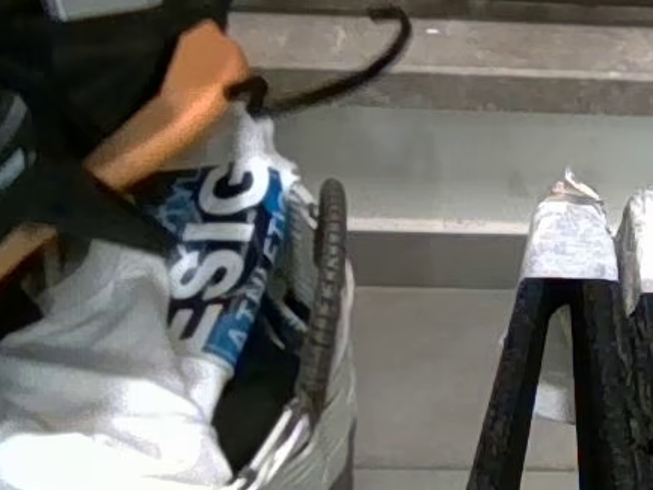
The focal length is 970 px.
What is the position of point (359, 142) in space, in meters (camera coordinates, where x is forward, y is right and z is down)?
(0.938, 0.035, -0.097)

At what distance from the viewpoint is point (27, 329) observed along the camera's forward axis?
53.0 cm

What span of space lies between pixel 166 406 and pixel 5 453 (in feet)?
0.226

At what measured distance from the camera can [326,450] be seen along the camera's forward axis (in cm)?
51.5

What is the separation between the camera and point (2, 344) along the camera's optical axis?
0.524 m

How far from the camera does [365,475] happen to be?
2.758ft

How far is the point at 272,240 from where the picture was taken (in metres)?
0.588

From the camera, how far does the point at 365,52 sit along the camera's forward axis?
868mm

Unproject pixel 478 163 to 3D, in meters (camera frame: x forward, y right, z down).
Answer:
(0.924, 0.147, -0.078)

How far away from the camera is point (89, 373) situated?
510 mm

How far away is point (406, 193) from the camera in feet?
3.146

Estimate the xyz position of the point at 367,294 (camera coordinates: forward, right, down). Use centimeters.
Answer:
(100.7, 4.5, 5.0)

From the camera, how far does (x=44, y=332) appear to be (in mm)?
530
